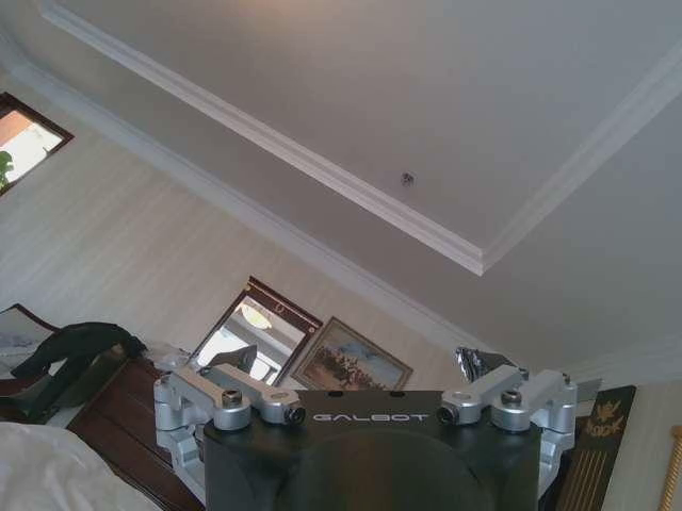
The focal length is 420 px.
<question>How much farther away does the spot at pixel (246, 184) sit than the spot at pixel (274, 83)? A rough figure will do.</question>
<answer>About 110 cm.</answer>
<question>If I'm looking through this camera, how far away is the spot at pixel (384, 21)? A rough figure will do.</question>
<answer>About 185 cm.</answer>
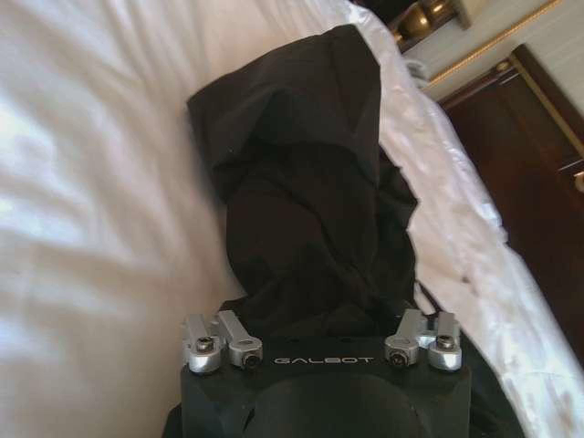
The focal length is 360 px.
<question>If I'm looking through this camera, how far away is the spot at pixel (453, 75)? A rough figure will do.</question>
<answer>About 226 cm.</answer>
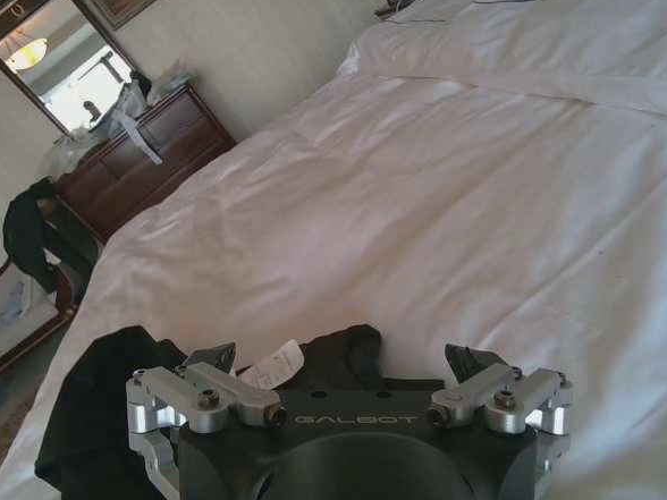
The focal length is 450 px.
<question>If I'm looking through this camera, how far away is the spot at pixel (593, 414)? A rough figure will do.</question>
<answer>About 29 cm.</answer>
